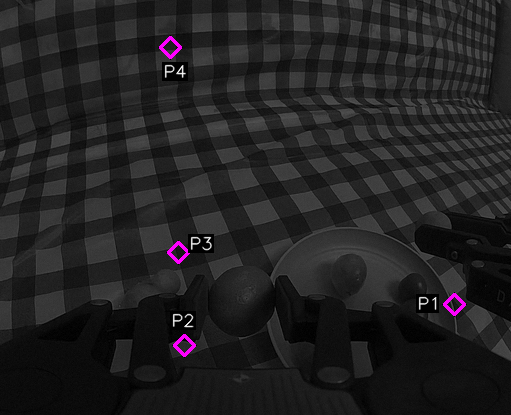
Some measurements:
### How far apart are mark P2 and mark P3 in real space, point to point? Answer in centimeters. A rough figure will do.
10

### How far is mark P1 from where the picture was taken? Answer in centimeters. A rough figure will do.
30

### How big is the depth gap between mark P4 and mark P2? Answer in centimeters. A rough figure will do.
19

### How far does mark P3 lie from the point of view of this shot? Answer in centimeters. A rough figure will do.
32

